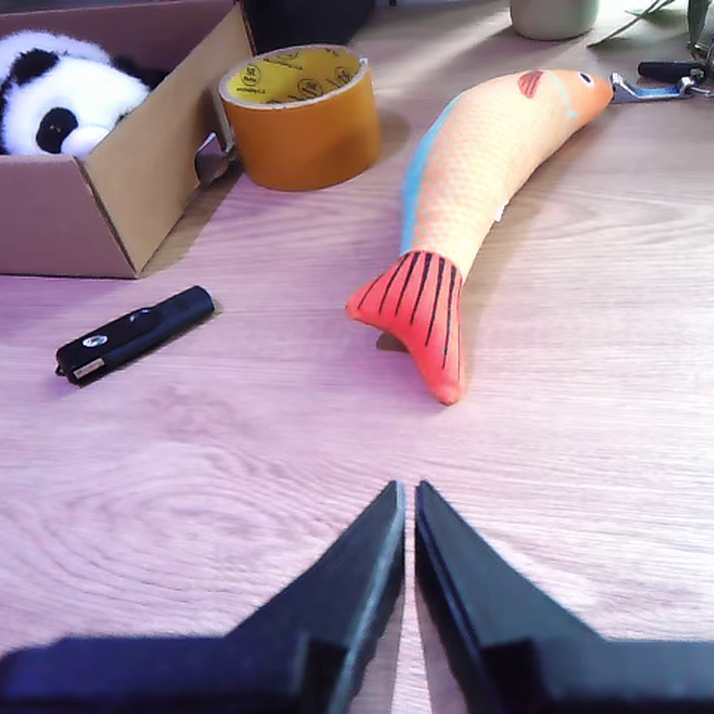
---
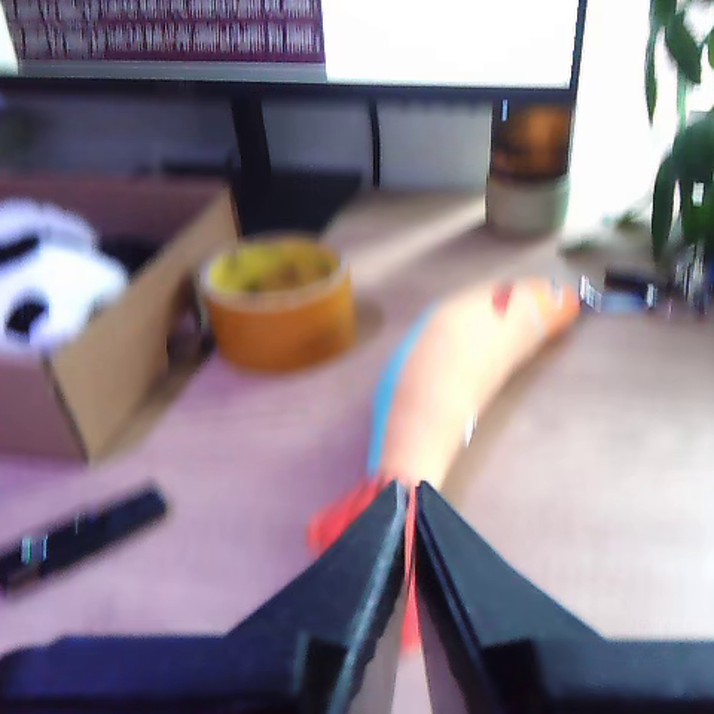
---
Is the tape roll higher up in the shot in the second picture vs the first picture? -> no
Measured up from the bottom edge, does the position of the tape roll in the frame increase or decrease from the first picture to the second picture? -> decrease
